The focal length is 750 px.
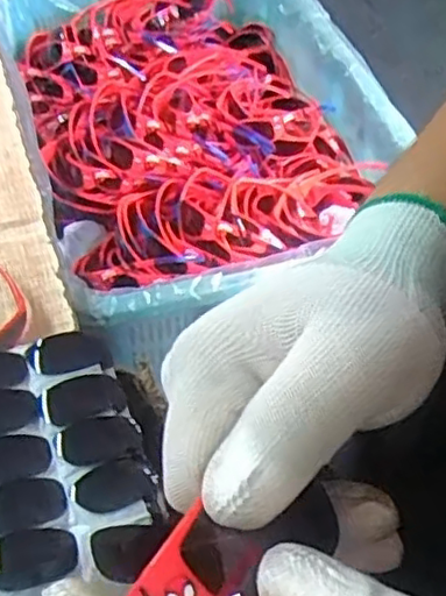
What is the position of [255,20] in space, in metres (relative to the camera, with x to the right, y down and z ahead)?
(0.054, -0.462, 1.266)

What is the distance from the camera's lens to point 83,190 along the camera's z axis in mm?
912

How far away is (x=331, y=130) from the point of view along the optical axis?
1010 mm

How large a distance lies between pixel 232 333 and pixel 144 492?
11.49 inches

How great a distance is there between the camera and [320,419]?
19.7 cm

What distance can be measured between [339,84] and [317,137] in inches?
4.77

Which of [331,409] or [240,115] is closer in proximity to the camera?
[331,409]

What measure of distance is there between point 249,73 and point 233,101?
144 mm

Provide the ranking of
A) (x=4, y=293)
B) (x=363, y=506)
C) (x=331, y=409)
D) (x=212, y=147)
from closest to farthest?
(x=331, y=409), (x=363, y=506), (x=4, y=293), (x=212, y=147)

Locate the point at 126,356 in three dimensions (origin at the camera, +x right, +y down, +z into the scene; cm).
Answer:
(-10.6, 6.5, 81.8)

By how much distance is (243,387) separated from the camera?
21.6 centimetres

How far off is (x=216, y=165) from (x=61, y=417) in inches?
20.43

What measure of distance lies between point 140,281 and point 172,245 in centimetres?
6.8

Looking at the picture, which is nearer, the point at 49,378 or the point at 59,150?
the point at 49,378

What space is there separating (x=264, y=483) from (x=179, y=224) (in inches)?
26.74

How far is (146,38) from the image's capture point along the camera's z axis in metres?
1.159

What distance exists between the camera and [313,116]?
37.94 inches

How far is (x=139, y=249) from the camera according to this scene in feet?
2.748

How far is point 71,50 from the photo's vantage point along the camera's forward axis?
1102 millimetres

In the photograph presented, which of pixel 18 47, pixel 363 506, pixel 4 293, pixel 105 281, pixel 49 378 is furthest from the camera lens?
pixel 18 47

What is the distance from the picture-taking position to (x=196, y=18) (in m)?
1.252

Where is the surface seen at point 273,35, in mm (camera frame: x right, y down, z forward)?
(83, -434, 1259)

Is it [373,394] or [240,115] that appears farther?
[240,115]
